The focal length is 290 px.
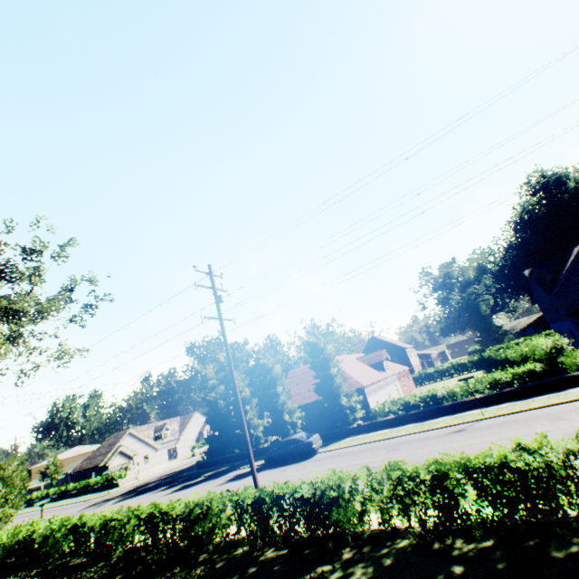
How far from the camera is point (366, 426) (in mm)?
24062

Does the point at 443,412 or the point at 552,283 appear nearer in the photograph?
the point at 443,412

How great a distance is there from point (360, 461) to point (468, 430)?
20.7 feet

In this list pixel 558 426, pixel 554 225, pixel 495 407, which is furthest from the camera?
pixel 554 225

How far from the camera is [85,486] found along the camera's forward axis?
44.1 m

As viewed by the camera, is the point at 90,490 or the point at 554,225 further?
the point at 554,225

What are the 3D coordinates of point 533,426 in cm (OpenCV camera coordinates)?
(1148, 645, 1363)

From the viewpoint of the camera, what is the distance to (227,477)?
23.9m

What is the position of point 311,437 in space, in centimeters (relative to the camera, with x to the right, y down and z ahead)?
(173, 1151, 2253)

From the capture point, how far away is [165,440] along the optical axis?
188ft

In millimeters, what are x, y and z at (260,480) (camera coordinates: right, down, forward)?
(-1968, 12806, 19375)

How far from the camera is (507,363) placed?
32.4 m

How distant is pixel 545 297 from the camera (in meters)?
37.5

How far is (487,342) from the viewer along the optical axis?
75.1m

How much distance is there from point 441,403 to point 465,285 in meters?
63.3

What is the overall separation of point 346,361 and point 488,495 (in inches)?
1234

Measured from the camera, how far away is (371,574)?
23.1 feet

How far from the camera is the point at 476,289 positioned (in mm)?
78875

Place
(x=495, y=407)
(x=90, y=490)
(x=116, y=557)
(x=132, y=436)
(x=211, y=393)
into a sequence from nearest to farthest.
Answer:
(x=116, y=557)
(x=495, y=407)
(x=211, y=393)
(x=90, y=490)
(x=132, y=436)

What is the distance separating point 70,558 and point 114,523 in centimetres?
440

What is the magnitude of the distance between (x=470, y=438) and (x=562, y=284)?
3133cm

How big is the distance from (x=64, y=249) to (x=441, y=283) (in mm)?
81877

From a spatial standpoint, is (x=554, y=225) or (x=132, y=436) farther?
(x=132, y=436)
